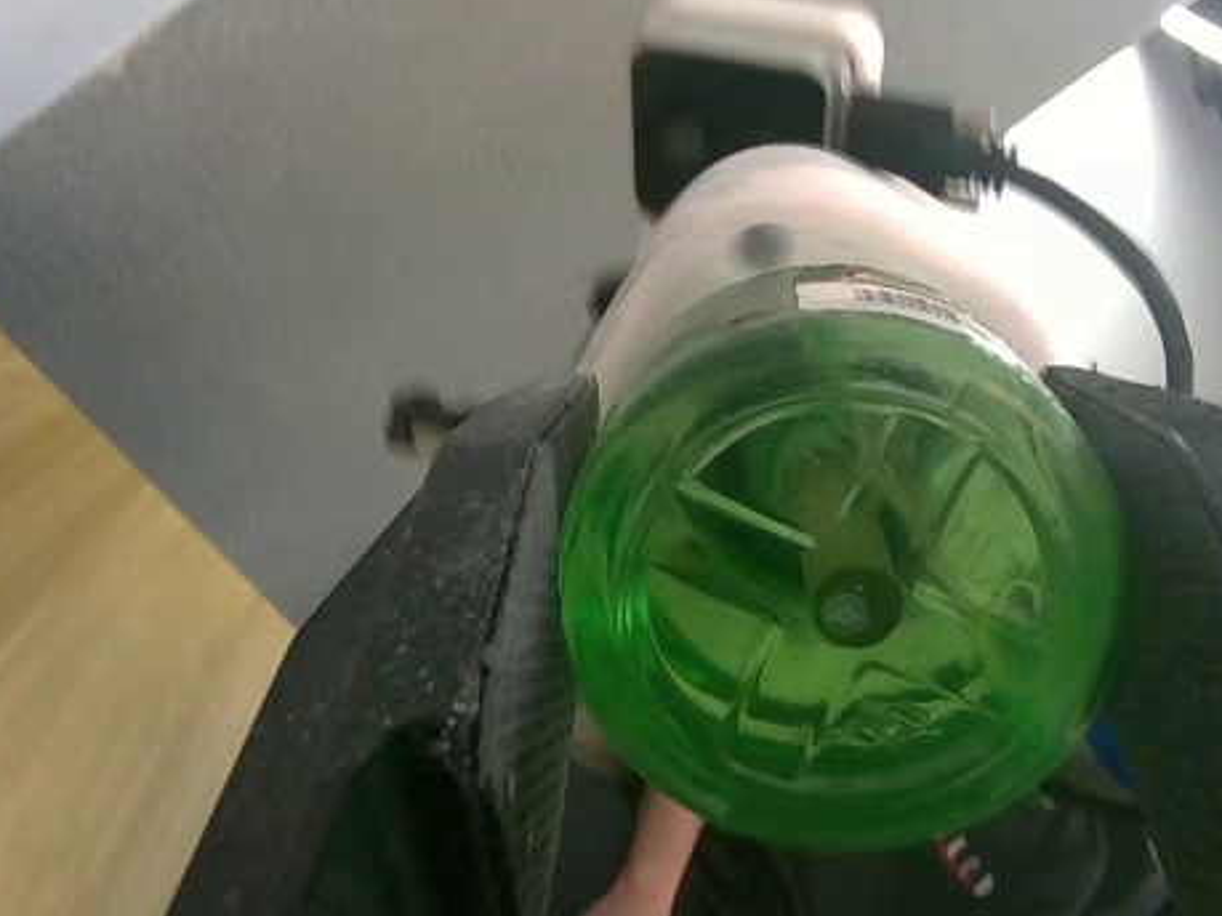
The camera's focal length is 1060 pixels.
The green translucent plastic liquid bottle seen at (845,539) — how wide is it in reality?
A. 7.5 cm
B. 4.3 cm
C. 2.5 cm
B. 4.3 cm
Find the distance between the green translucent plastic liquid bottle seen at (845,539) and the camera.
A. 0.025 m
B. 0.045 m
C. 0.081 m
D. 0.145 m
C. 0.081 m
